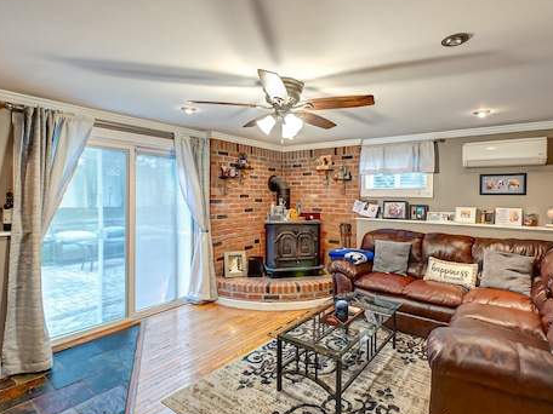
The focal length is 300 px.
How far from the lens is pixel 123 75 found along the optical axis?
86.5 inches

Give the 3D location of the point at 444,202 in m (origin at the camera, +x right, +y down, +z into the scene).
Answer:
(2.26, -0.06, 3.89)

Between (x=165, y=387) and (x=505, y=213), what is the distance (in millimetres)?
3955

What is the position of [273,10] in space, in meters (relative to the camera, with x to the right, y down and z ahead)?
(-0.01, -0.89, 1.34)

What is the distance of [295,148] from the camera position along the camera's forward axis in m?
5.12

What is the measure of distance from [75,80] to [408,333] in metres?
3.77

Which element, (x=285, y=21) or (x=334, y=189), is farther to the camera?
(x=334, y=189)

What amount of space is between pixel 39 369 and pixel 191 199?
2129 mm

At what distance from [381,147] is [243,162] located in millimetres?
2032

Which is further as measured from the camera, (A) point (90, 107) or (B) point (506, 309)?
(A) point (90, 107)

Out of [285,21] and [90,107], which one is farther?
[90,107]

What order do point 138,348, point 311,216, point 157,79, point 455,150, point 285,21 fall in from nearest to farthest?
1. point 285,21
2. point 157,79
3. point 138,348
4. point 455,150
5. point 311,216

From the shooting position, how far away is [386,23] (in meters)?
1.40

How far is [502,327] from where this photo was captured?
2.23 m

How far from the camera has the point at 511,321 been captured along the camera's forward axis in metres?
2.31

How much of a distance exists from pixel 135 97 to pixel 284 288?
2.71m

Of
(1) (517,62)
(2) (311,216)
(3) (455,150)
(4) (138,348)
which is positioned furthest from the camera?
(2) (311,216)

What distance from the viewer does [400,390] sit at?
88.9 inches

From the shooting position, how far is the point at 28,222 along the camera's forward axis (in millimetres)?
2732

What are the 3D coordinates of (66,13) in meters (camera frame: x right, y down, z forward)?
(-0.97, -0.90, 1.45)

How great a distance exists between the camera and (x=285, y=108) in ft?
6.90

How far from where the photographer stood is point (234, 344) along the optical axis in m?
3.05

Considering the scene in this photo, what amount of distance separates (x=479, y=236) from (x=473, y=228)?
0.40 feet
